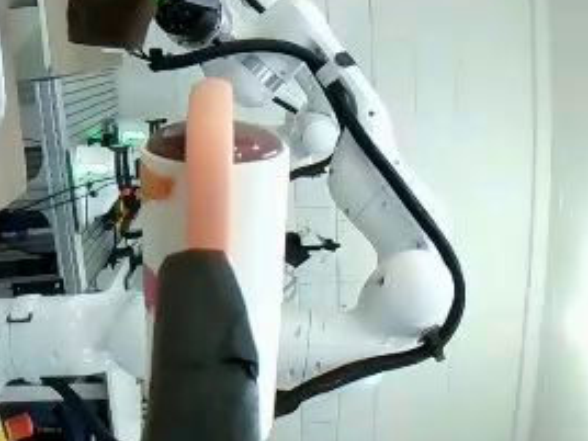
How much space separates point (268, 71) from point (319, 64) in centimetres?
7.2

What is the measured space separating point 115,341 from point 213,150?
0.821m

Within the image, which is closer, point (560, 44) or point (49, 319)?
point (49, 319)

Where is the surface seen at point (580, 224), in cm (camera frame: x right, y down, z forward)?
(127.5, -1.0, 341.0)

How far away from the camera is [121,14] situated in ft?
2.810

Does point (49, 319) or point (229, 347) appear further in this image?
point (49, 319)

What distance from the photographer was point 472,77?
364.4 cm

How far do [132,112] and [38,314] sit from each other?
2307mm

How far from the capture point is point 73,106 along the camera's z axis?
7.398 feet

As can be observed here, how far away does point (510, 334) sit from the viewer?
398.2cm

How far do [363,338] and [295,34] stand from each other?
1.388 feet

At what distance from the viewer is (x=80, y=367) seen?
996 millimetres

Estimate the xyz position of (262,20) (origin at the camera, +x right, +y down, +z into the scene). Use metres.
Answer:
(-0.037, -0.279, 1.097)

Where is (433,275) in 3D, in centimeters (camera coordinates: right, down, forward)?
(18.4, 6.8, 103.9)

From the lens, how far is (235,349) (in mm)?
128

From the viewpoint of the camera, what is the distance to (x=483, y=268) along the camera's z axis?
3.888 metres

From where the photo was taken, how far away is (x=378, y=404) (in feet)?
13.398

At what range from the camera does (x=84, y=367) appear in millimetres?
999

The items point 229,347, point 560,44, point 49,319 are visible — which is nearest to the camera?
point 229,347

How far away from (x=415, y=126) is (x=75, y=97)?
1861mm

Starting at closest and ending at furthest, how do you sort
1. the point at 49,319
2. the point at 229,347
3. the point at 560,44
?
1. the point at 229,347
2. the point at 49,319
3. the point at 560,44

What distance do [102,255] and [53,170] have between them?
1.374 feet
